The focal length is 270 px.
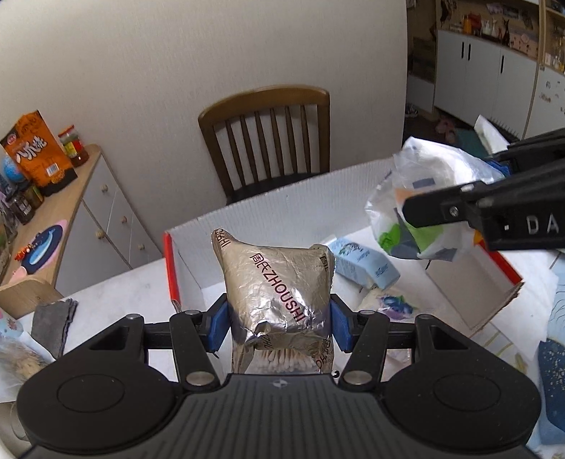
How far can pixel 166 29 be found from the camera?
59.2cm

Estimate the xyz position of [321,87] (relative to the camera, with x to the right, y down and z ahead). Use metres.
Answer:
(0.150, -0.542, 0.915)

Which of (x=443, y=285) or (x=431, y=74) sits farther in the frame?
(x=431, y=74)

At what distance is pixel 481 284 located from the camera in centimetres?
20.9

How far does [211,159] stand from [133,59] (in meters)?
0.475

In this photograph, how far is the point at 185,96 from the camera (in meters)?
0.769

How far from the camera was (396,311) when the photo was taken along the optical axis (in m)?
0.224

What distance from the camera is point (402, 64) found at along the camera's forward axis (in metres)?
0.939

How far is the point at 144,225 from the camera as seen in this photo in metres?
1.018

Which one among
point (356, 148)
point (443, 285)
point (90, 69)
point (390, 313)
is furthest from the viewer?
point (356, 148)

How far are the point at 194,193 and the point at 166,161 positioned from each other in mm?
181

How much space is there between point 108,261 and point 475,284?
0.756m

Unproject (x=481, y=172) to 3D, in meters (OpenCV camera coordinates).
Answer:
(0.110, -0.032, 0.116)

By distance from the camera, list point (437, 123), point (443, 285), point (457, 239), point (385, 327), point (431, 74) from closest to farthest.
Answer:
point (385, 327) < point (457, 239) < point (443, 285) < point (431, 74) < point (437, 123)

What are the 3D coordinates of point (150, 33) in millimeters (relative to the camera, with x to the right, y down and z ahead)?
(-397, -601, 578)

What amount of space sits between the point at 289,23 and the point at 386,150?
786mm

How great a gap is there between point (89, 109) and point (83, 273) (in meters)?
0.563

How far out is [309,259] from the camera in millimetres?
145

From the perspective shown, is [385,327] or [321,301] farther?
[321,301]

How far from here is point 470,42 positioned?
4.397 ft

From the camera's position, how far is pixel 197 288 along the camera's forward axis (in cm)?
30.5

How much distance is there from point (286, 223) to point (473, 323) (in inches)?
9.80

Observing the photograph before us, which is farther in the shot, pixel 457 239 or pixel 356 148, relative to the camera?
pixel 356 148
